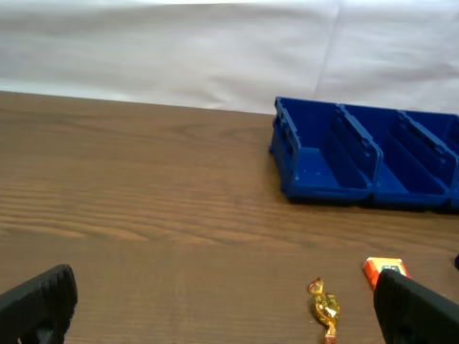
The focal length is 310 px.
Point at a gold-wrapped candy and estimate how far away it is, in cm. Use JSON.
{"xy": [326, 309], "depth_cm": 26.2}
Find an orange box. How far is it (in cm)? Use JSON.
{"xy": [375, 264], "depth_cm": 30.7}
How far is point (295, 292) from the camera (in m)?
0.283
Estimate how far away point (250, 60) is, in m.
0.542
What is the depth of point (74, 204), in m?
0.349
